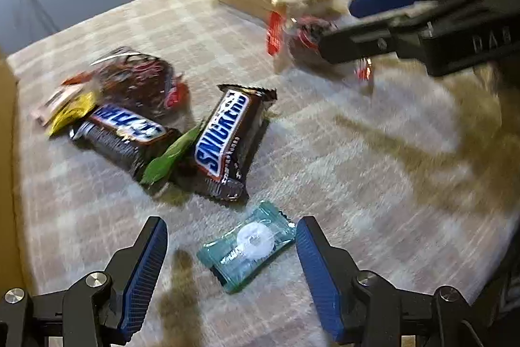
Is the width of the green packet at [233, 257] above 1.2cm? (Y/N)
Y.
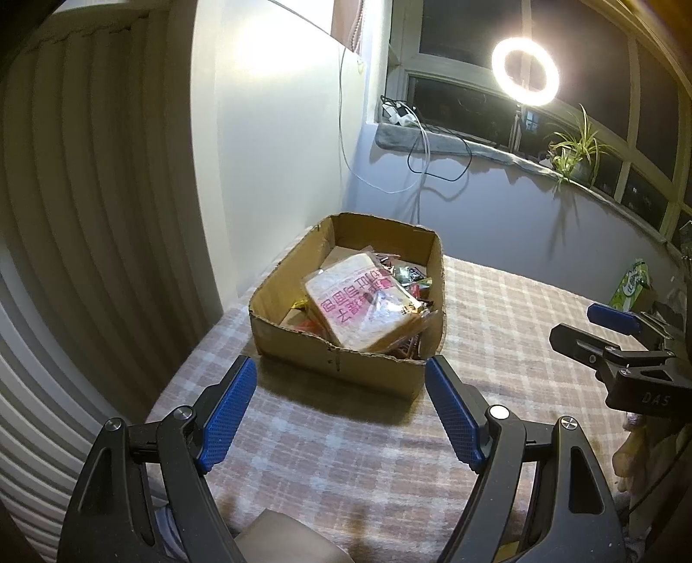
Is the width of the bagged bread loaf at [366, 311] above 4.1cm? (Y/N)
Y.
